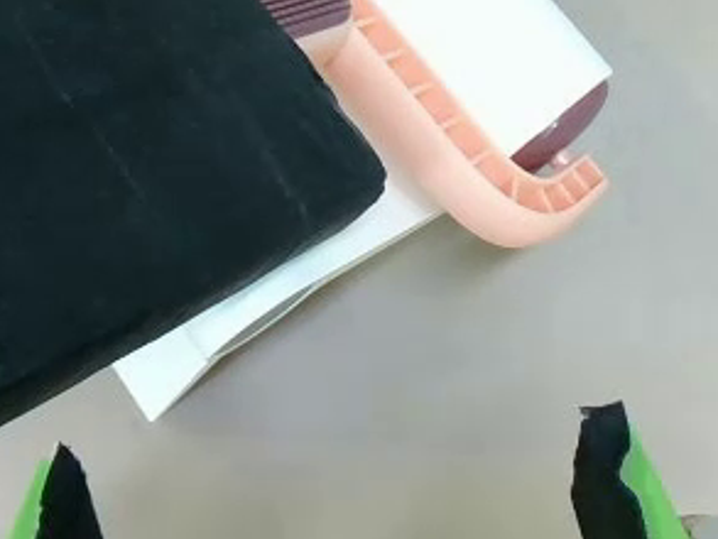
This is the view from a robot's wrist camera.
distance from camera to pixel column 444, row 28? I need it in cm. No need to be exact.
18 cm
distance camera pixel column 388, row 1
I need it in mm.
184 mm
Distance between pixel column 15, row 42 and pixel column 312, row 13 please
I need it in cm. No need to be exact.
7 cm
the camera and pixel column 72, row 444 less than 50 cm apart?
Yes
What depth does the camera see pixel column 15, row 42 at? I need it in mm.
112 mm
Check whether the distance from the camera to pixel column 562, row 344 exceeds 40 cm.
No
